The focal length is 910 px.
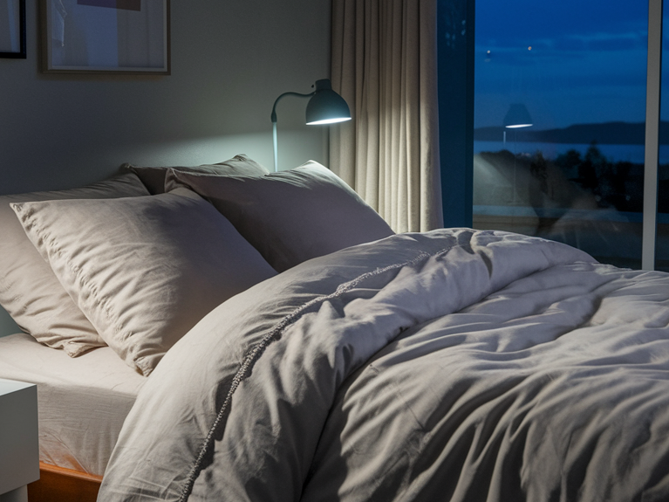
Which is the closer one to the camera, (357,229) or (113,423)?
(113,423)

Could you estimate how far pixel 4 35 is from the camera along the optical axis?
98.6 inches

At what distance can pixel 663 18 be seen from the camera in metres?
4.37

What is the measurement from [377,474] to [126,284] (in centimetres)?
81

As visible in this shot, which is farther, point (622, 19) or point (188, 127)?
point (622, 19)

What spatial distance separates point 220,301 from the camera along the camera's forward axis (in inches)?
84.7

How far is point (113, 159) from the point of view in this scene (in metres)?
2.94

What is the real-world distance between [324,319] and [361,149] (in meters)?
2.71

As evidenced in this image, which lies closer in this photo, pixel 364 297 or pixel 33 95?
pixel 364 297

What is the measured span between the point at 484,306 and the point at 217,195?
0.91 m

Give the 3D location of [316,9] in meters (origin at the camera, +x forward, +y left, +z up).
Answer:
(4.23, 0.09, 1.12)

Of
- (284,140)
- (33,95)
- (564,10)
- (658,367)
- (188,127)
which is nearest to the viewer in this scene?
(658,367)

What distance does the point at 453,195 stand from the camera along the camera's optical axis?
458 cm

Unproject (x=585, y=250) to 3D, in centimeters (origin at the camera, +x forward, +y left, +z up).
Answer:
(479, -128, 1)

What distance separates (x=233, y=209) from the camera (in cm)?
268

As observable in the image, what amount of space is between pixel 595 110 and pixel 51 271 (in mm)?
3190

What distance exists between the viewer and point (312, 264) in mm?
2128

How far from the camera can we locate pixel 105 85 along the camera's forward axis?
2908 mm

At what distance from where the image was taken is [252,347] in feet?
5.67

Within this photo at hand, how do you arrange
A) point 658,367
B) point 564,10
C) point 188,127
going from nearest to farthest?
point 658,367 < point 188,127 < point 564,10

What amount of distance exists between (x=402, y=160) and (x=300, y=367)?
2.75m

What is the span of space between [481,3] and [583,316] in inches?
119

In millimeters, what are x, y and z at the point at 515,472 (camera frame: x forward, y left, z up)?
(1496, -288, -354)
